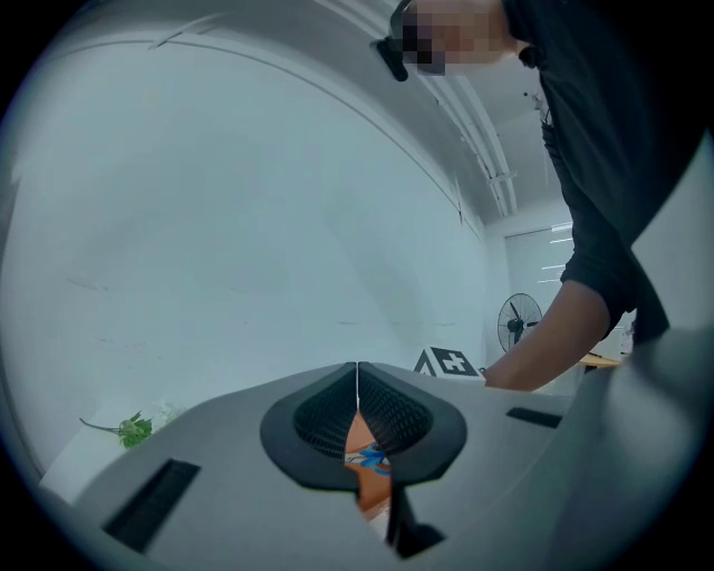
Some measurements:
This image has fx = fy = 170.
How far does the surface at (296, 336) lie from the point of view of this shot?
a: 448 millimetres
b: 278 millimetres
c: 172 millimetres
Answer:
a: 448 millimetres
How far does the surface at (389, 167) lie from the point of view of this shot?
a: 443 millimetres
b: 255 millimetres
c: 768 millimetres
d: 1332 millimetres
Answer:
c: 768 millimetres
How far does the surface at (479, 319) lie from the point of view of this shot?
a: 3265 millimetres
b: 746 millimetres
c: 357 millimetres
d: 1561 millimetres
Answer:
d: 1561 millimetres
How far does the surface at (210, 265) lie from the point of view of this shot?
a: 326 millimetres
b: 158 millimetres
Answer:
a: 326 millimetres
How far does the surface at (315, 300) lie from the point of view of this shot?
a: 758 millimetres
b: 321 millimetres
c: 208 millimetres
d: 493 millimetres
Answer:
d: 493 millimetres
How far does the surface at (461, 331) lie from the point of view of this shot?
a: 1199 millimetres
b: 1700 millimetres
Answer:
a: 1199 millimetres
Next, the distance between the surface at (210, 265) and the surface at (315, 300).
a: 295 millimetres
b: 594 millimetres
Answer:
a: 295 millimetres
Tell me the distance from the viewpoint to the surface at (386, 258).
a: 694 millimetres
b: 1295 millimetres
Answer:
a: 694 millimetres
